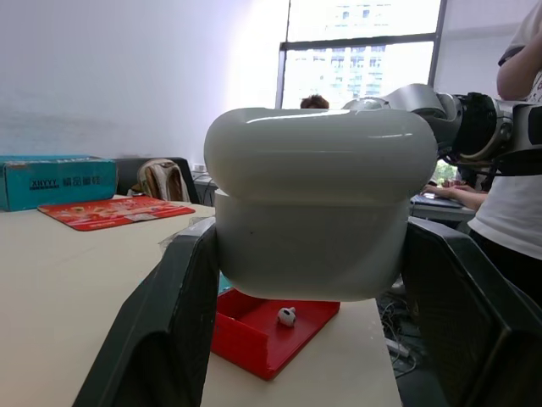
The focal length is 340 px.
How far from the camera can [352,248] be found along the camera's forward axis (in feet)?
0.284

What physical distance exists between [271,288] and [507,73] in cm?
97.9

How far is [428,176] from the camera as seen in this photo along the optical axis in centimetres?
7.6

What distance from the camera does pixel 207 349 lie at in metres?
0.077

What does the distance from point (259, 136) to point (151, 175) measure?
3.526 ft

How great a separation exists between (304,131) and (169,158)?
1218 millimetres

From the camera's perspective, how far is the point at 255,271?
0.302ft

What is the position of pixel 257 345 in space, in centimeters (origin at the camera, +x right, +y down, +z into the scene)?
(-1.0, 10.5, 25.5)

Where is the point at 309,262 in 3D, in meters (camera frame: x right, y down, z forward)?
(0.010, 0.015, 0.089)

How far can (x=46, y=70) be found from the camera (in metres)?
0.813

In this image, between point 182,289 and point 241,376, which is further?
point 241,376

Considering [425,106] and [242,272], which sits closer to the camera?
[242,272]

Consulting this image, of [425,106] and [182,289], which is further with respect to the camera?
[425,106]

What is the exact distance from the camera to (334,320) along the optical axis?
350 mm

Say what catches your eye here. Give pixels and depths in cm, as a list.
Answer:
- person [513,208]: 82.1 cm
- case [321,213]: 8.4 cm

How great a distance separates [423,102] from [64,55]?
0.901 m

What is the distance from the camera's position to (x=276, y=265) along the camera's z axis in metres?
0.091

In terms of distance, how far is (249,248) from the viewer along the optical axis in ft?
0.295
